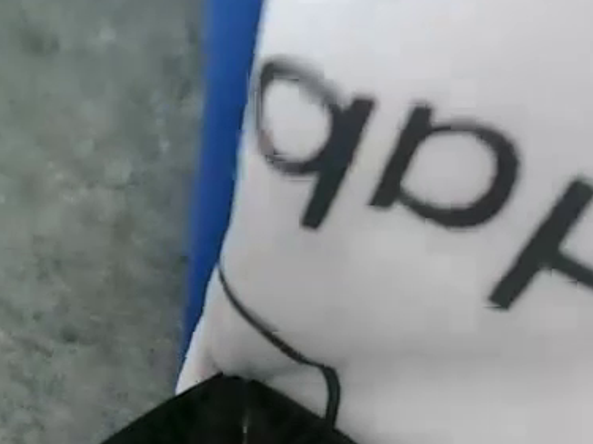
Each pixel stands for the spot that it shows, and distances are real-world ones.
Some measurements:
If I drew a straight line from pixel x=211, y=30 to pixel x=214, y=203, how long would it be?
I'd say 1.1 in.
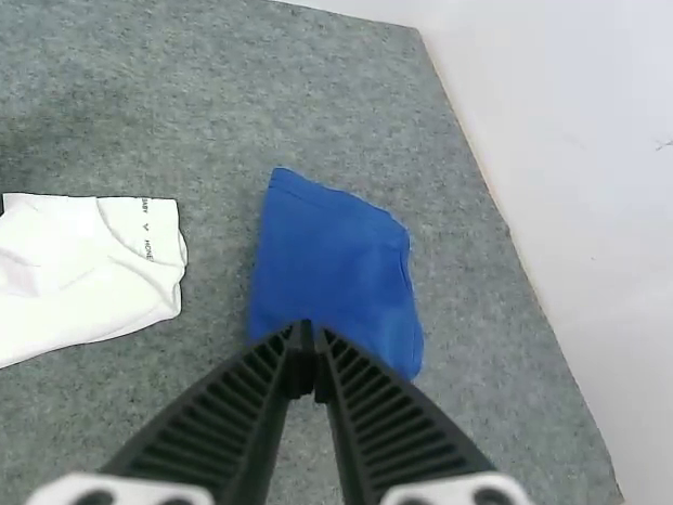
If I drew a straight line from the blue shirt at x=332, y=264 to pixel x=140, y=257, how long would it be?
I'd say 5.8 in.
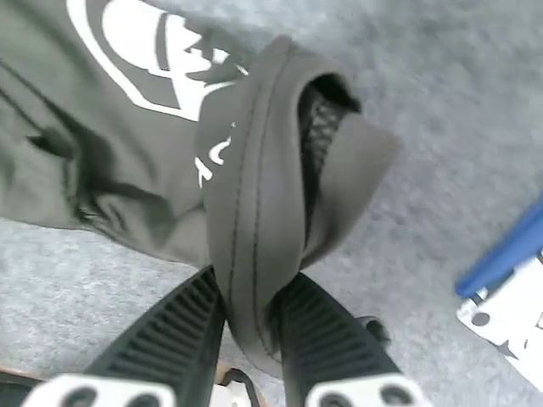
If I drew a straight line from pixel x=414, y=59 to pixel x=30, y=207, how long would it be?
I'd say 9.1 in.
